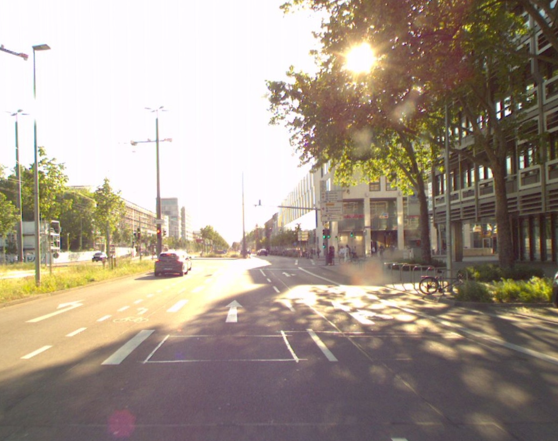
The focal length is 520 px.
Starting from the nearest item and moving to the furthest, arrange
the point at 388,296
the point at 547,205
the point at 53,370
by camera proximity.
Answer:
the point at 53,370, the point at 388,296, the point at 547,205

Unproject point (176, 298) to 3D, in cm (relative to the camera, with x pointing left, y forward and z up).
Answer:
(344, 1673, -253)

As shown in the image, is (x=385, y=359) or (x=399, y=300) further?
(x=399, y=300)

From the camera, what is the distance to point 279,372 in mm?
6559

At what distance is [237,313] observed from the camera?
12.5 meters

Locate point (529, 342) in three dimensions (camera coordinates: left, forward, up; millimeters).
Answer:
(-4170, 9077, -2057)

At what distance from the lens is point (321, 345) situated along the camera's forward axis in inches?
333

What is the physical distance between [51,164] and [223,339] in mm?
15868

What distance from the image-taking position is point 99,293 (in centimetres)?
1865

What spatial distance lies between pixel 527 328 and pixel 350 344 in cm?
443

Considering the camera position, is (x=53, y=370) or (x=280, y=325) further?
(x=280, y=325)

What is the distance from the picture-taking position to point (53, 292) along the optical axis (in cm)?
1740

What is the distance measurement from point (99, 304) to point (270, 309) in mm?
4938

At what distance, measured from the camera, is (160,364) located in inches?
274

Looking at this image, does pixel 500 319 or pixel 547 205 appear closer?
pixel 500 319

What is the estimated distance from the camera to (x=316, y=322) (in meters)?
11.3

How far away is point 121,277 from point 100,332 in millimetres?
18693

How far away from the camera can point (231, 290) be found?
65.5 ft

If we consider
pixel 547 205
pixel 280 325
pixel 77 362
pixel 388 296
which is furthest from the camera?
pixel 547 205

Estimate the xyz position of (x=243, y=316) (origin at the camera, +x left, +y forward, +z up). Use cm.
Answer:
(88, 1194, -221)

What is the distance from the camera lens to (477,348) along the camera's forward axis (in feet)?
27.6

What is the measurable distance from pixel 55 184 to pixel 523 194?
2436 centimetres

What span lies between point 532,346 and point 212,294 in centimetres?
1164
